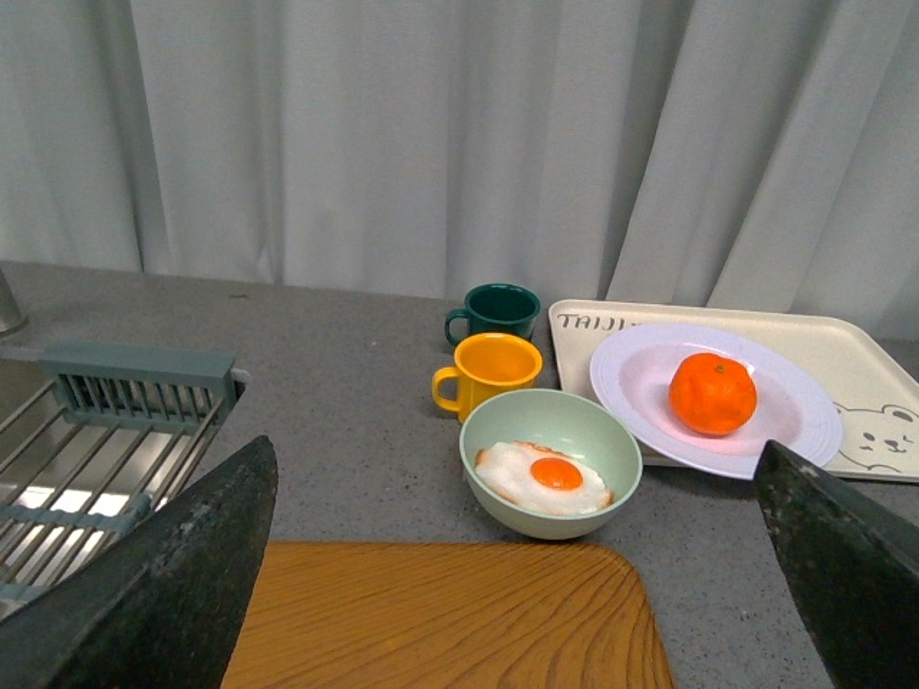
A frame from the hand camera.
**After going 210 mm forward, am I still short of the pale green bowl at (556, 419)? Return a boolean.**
True

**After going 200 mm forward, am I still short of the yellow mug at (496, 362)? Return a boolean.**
True

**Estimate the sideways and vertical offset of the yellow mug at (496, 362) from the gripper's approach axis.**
Right 0.025 m; down 0.202 m

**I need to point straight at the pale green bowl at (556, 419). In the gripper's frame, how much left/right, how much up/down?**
Right 0.071 m; down 0.218 m

